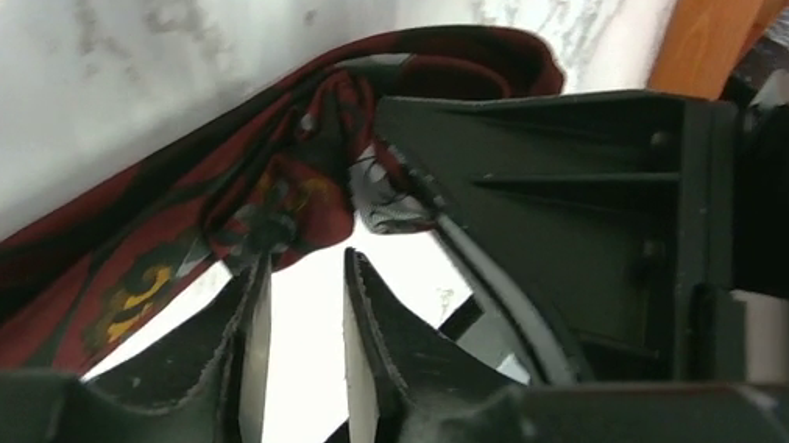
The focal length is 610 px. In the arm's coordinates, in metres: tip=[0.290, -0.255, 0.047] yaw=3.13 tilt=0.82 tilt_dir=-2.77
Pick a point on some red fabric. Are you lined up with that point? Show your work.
Red fabric: pixel (256, 181)
Spot straight below the gripper: (243, 223)
Error right in the picture ≈ 0.010 m
Error up in the picture ≈ 0.005 m
Picture right, in the arm's axes = (cos(yaw), sin(yaw)) = (cos(3.13), sin(3.13)) = (-1.000, 0.012)
Picture up, in the arm's axes = (-sin(yaw), cos(yaw)) = (-0.012, -1.000)
Move = error right · picture right + error up · picture up = 0.010 · (-1.000, 0.012) + 0.005 · (-0.012, -1.000) = (-0.010, -0.005) m
Goal = tip + move = (0.290, -0.255) + (-0.010, -0.005) = (0.280, -0.260) m
Distance to move = √((-0.010)² + (-0.005)²) = 0.011 m
Lined up (within 0.02 m)? 0.011 < 0.02, so yes
